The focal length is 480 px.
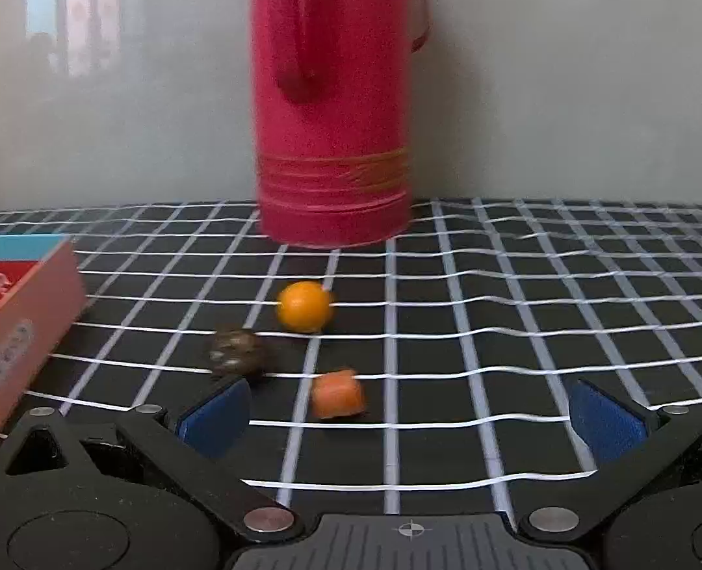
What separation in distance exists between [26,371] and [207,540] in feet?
0.897

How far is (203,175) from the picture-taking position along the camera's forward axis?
0.547m

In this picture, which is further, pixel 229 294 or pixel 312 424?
pixel 229 294

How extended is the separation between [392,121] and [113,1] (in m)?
0.384

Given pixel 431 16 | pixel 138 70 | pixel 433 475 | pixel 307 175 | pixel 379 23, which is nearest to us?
pixel 433 475

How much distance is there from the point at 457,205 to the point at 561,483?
0.362 m

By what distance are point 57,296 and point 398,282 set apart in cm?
25.1

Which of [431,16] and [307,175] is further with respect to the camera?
[431,16]

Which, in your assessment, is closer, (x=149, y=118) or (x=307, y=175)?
(x=307, y=175)

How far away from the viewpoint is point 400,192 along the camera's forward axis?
434mm

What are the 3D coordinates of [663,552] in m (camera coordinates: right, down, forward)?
(0.036, 0.033, 0.043)

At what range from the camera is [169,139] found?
1.736 feet

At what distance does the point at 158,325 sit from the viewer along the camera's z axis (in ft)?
1.045

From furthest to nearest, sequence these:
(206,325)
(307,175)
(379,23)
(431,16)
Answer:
(431,16)
(307,175)
(379,23)
(206,325)

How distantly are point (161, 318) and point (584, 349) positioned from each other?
284 mm

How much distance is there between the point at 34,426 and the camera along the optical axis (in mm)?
77

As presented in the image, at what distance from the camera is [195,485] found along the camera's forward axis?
0.067 meters

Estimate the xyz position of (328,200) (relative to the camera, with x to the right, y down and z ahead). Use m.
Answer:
(-0.019, -0.070, 0.402)

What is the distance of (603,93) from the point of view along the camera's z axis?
1.541 feet

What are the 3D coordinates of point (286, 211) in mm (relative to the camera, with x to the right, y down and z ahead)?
(-56, -63, 416)

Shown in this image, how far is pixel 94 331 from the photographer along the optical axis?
0.311 m

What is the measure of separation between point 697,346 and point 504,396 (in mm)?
150

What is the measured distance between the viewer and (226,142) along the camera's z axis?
0.527 metres
